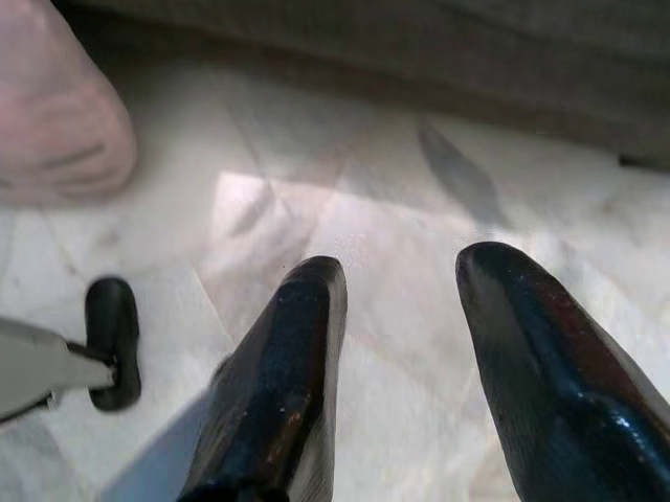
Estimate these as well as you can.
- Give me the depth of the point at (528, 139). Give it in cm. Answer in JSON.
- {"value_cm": 69.3}
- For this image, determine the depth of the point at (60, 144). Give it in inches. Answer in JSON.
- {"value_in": 18.4}
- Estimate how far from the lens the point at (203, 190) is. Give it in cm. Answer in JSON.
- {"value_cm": 61.6}
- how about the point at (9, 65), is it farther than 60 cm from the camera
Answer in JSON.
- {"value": false}
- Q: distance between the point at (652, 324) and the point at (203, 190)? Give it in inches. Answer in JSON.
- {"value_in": 29.5}
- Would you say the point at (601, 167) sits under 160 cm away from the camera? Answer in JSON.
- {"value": true}
